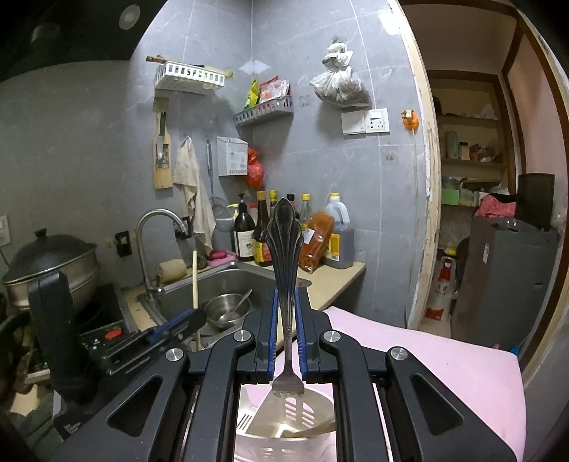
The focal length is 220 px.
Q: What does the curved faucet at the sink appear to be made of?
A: Shiny metal
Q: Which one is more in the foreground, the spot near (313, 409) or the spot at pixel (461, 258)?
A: The spot near (313, 409)
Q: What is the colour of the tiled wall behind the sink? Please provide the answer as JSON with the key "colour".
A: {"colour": "grey"}
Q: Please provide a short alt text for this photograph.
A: Robot gripper holding a utensil in a kitchen
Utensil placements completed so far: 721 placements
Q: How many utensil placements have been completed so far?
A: 721 placements
